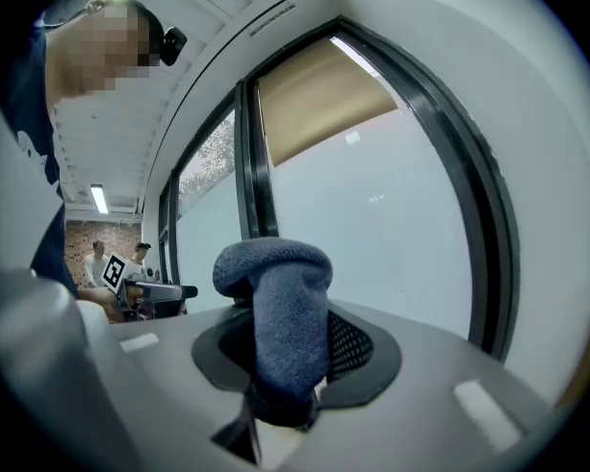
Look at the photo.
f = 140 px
Compared with the point at column 410, row 284, is the point at column 213, row 188 closer to the camera? (yes/no)
No
How far is the point at column 242, row 185 from me, looking through this camera, in centimeters? Round it.
69 centimeters
Of the point at column 212, row 168 and the point at column 346, row 294, which has the smaller depth?
The point at column 346, row 294
How much distance separates the camera from the point at column 228, row 151, in centimeters? Round it.
91 centimeters
At what distance from the camera does the point at column 401, row 245 appear, in centimeters? Round it.
38 centimeters
Estimate the true distance between the point at column 346, row 294 and the point at column 401, row 245. In centimeters, please. Round it.
25 centimeters
